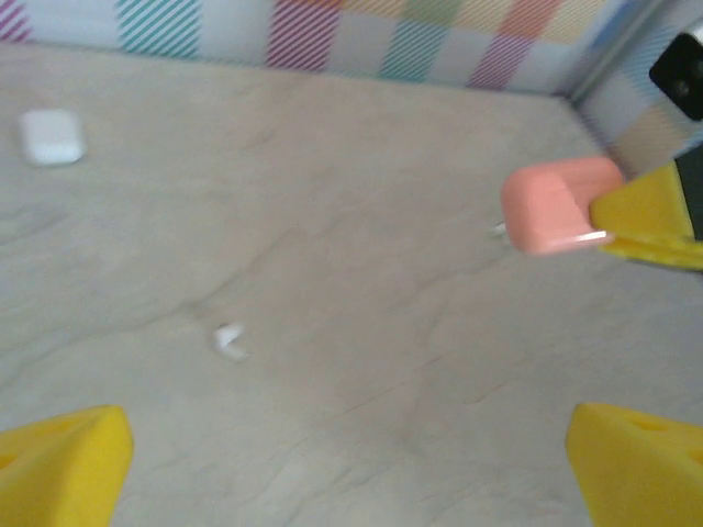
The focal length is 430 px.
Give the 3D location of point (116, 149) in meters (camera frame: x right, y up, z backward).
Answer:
(-0.224, 0.113, -0.421)

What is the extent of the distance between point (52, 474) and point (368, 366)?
319mm

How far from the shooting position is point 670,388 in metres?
0.476

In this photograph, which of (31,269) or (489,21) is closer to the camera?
(31,269)

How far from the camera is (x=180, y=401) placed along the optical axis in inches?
12.38

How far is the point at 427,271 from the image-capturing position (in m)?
0.458

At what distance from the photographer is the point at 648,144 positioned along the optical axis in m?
0.736

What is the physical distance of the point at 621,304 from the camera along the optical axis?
0.527 metres

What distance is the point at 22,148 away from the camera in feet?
1.277

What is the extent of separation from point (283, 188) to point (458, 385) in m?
0.265

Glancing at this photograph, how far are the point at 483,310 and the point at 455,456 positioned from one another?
15.8 cm

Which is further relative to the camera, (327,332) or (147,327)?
(327,332)

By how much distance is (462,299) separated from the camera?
0.453 meters

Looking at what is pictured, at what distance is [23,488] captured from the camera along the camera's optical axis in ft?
0.214

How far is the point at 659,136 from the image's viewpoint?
0.719 m

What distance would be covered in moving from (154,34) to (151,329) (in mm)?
373

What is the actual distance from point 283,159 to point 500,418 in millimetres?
345

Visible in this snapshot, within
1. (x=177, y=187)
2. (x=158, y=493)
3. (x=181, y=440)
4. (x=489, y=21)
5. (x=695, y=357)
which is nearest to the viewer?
(x=158, y=493)

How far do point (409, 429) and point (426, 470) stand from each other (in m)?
0.033

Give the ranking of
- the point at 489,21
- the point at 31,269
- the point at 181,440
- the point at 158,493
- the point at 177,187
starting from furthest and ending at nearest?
1. the point at 489,21
2. the point at 177,187
3. the point at 31,269
4. the point at 181,440
5. the point at 158,493

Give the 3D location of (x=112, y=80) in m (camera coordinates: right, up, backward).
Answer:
(-0.256, 0.203, -0.469)

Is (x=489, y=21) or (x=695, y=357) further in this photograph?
(x=489, y=21)

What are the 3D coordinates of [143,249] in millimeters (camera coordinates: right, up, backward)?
(-174, 13, -371)
